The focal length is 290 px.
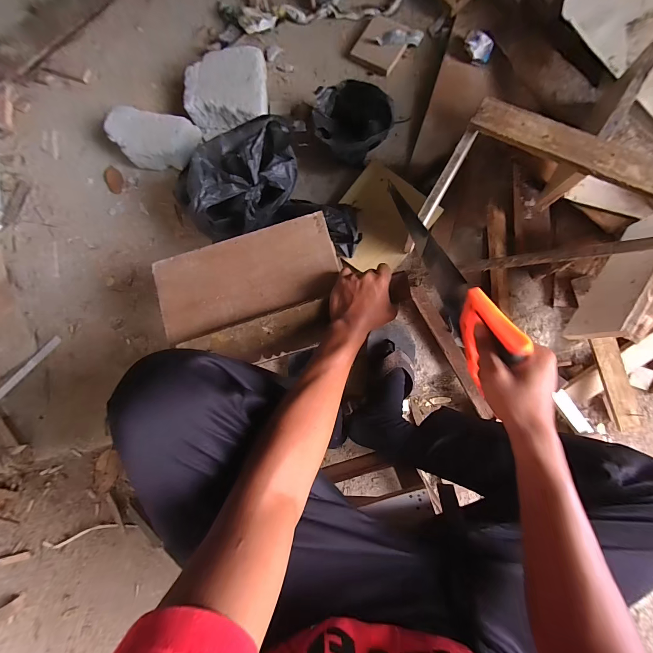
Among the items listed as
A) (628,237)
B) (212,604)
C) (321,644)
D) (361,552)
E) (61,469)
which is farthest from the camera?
(61,469)

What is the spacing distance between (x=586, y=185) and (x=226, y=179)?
757 millimetres

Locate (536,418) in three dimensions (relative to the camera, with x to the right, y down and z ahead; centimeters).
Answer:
(21.5, 9.4, 30.1)

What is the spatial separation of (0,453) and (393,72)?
1.399 meters

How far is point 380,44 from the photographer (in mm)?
742

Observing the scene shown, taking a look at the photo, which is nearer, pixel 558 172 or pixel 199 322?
pixel 199 322

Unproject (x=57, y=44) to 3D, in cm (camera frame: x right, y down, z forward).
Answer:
(-74.8, -78.5, 81.9)

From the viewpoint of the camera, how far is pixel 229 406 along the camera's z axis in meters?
0.306

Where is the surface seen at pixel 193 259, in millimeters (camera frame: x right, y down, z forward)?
(-236, -118, 520)

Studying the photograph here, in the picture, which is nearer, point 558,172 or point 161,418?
point 161,418

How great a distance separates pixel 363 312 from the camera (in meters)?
0.424

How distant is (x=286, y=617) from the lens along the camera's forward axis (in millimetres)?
295

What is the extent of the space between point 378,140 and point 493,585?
756 mm

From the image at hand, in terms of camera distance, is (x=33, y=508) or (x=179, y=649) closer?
(x=179, y=649)

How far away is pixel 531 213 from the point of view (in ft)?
2.106

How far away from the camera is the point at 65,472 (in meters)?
0.758

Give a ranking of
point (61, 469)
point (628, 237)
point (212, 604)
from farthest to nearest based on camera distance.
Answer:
point (61, 469)
point (628, 237)
point (212, 604)

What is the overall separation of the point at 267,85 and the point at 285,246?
22.29 inches

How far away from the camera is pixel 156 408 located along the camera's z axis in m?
0.265

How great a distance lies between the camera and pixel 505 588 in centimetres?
37.1

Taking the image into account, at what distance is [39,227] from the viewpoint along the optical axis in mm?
791

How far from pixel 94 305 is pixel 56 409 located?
28.0 centimetres

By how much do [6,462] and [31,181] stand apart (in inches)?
29.44
